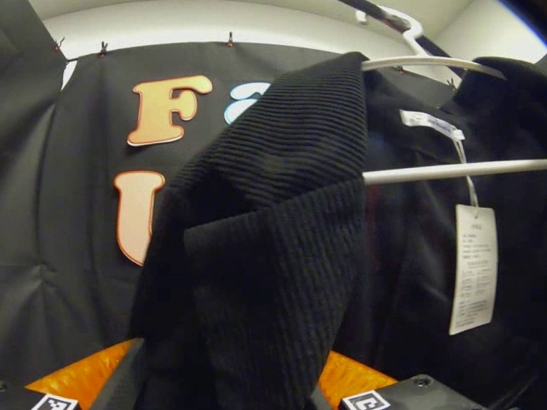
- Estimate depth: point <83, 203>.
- 69.9 centimeters.
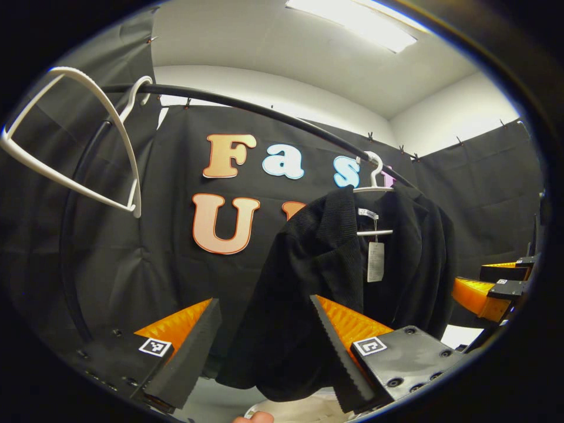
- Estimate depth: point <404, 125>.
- 208.5 centimeters.
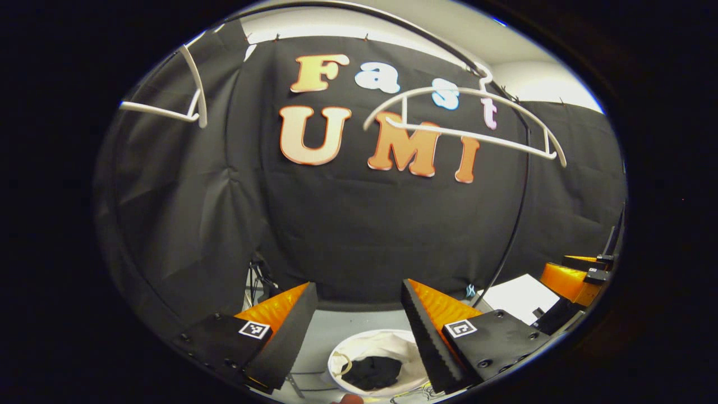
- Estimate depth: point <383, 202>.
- 87.8 centimeters.
